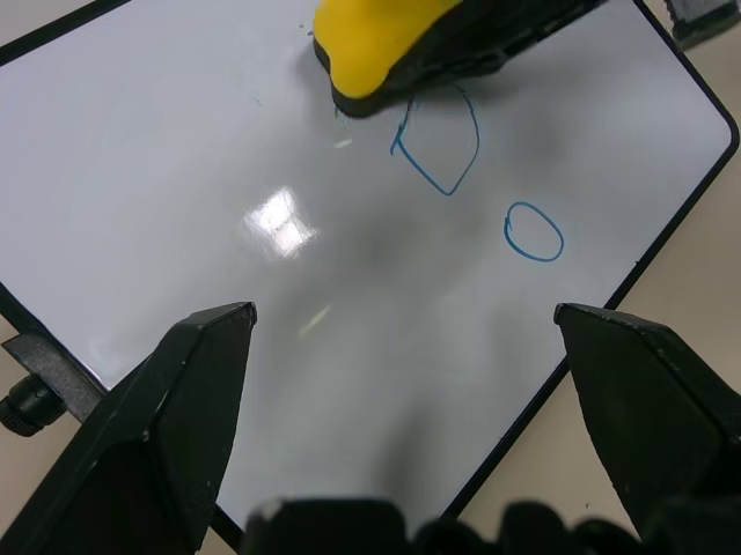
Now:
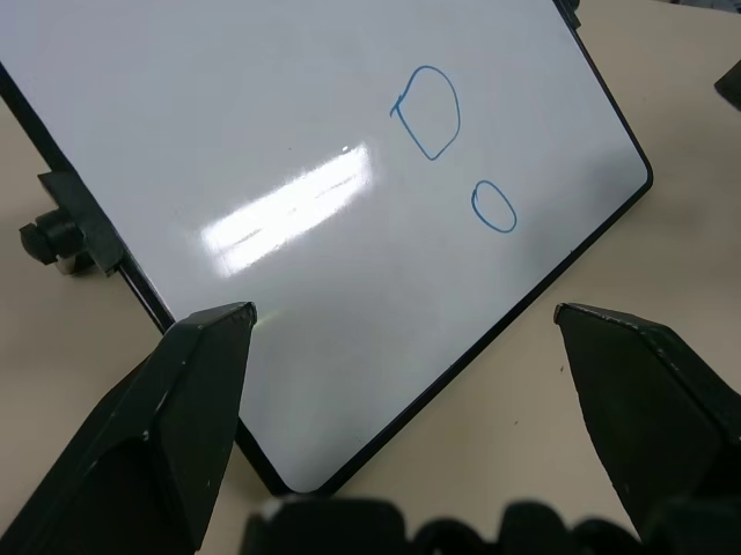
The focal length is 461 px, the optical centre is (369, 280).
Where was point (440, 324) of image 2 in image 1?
[483, 395]
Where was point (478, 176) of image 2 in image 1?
[511, 199]
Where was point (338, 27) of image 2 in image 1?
[312, 62]
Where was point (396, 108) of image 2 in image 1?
[397, 142]
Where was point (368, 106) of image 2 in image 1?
[362, 152]
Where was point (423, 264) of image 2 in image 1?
[453, 328]
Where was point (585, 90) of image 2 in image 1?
[636, 48]
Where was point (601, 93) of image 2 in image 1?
[659, 44]
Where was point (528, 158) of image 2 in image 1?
[570, 160]
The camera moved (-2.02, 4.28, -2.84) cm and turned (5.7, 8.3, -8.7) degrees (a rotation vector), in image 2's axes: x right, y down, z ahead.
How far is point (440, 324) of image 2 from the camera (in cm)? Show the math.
Match in image 1: (483, 395)
Lens distortion: small
With the camera's turn undone = (483, 395) rotated by (-5.7, -8.3, 8.7) degrees = (395, 453)
Shift in y = 453 - 324 = 129 px
Pixels from centre = 453 - 280 = 173 px
Depth = (focal length · move down - pixels from centre · move ahead) / shift = (461 · 4.28 - 173 · (-2.84)) / 129 = (1973.08 - (-491.32)) / 129 = 2464.4 / 129 = 19.1 cm
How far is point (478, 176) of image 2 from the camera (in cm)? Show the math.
Match in image 1: (511, 199)
Lens distortion: small
With the camera's turn undone = (511, 199) rotated by (-5.7, -8.3, 8.7) degrees = (446, 264)
Shift in y = 264 - 176 = 88 px
Pixels from centre = 264 - 280 = -16 px
Depth = (focal length · move down - pixels from centre · move ahead) / shift = (461 · 4.28 - (-16) · (-2.84)) / 88 = (1973.08 - 45.44) / 88 = 1927.64 / 88 = 21.9 cm
